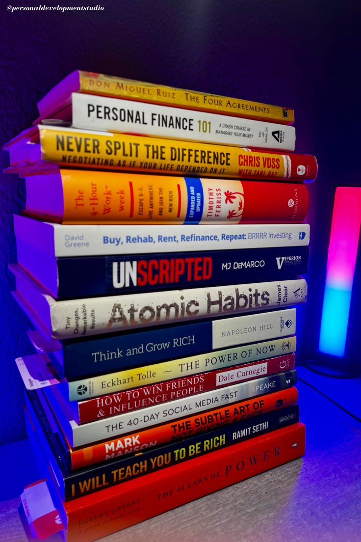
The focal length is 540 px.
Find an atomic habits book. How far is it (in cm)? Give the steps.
Location: (151, 306)
Endpoints: (34, 311), (304, 297)
Span in pixels = sqrt((304 - 34)^2 + (311 - 297)^2) = 270 px
Physical span: about 22.5 cm
Distance from the camera = focal length * physical span / span in pixels = 540 * 22.5 / 270 = 45.0 cm
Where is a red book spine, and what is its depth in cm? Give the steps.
Location: (182, 427)
Endpoints: (71, 462), (297, 393)
Span in pixels = sqrt((297 - 71)^2 + (462 - 393)^2) = 236 px
Physical span: about 20.6 cm
Distance from the camera = focal length * physical span / span in pixels = 540 * 20.6 / 236 = 47.1 cm
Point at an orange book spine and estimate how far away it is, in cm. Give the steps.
Location: (171, 200)
Endpoints: (28, 196), (307, 204)
Span in pixels = sqrt((307 - 28)^2 + (204 - 196)^2) = 279 px
Physical span: about 22.8 cm
Distance from the camera = focal length * physical span / span in pixels = 540 * 22.8 / 279 = 44.1 cm
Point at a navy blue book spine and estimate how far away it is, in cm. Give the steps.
Location: (176, 270)
Endpoints: (59, 279), (308, 259)
Span in pixels = sqrt((308 - 59)^2 + (279 - 259)^2) = 250 px
Physical span: about 20.8 cm
Distance from the camera = focal length * physical span / span in pixels = 540 * 20.8 / 250 = 44.9 cm
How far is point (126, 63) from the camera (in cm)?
54.3
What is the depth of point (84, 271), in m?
0.412
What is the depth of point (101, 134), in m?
0.409
